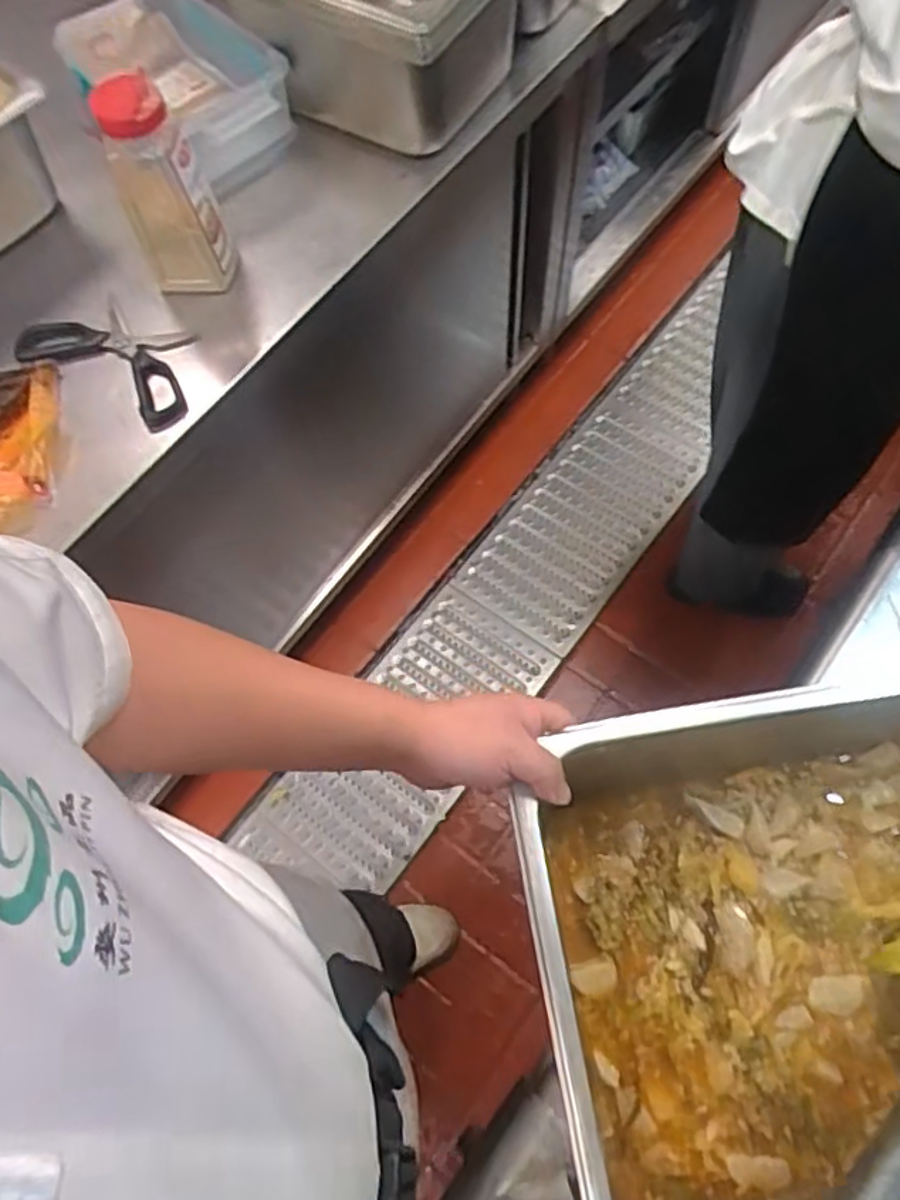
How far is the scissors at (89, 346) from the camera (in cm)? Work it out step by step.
Edges: (24, 329), (188, 413)
Physical size across the line of sight ≈ 19.9 cm
Size in the image = √((188 - 24)² + (413 - 329)²) = 184 px
Focal length ≈ 790 px
Depth = focal length × physical size / size in the image = 790 × 19.9 / 184 = 85.4 cm
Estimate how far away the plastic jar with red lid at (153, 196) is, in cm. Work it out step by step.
Edges: (113, 74), (209, 294)
Physical size across the line of sight ≈ 24.7 cm
Size in the image = √((209 - 113)² + (294 - 74)²) = 240 px
Depth = focal length × physical size / size in the image = 790 × 24.7 / 240 = 81.3 cm
